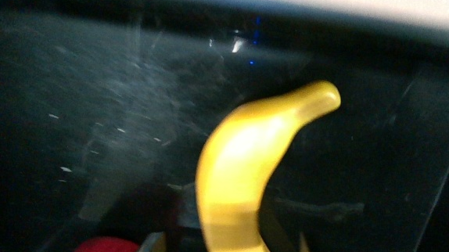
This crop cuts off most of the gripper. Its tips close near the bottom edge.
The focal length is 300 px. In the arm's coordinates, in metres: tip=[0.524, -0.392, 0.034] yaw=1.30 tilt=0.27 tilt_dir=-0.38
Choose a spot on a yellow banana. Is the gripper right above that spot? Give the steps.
Yellow banana: pixel (244, 149)
Where the gripper would land: (234, 237)
Offset right in the image ≈ 0.007 m
Offset up in the image ≈ 0.051 m
Image right, in the arm's axes = (cos(yaw), sin(yaw)) = (cos(1.30), sin(1.30)) = (0.267, 0.964)
Image up, in the arm's axes = (-sin(yaw), cos(yaw)) = (-0.964, 0.267)
Move = offset right × image right + offset up × image up = 0.007 × (0.267, 0.964) + 0.051 × (-0.964, 0.267) = (-0.047, 0.020) m
Target = tip + move = (0.524, -0.392) + (-0.047, 0.020) = (0.477, -0.372) m
Length of the move = √((-0.047)² + 0.020²) = 0.051 m
Lined up (within 0.02 m)? 0.051 ≥ 0.02, so no
